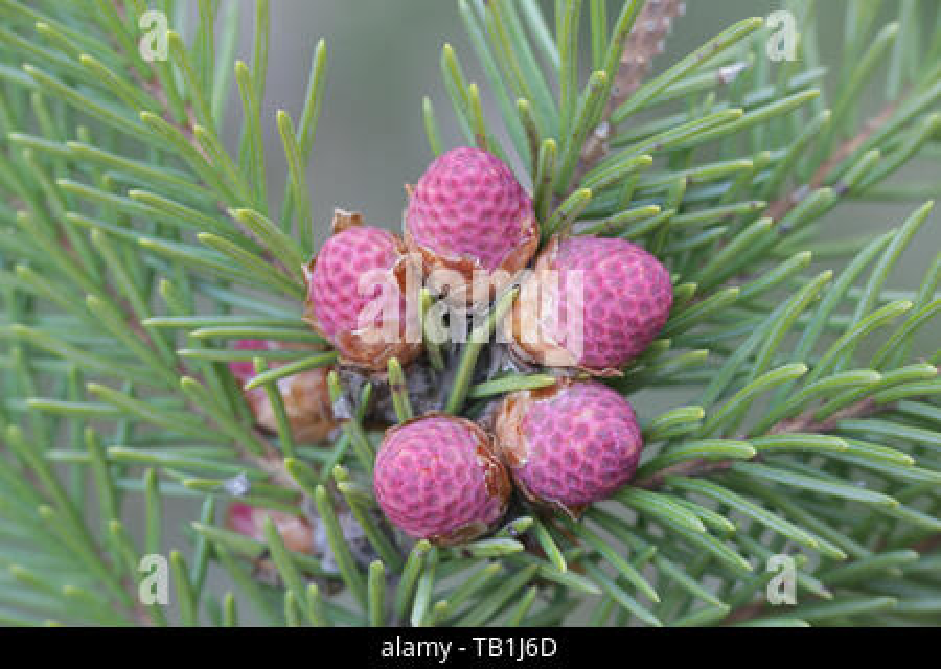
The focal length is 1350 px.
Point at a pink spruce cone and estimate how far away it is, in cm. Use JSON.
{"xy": [590, 306], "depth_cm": 10.2}
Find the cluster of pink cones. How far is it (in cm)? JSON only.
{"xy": [469, 274], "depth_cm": 10.4}
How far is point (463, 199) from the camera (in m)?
0.101
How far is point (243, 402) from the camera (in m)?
0.119
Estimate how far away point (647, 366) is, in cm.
11.0
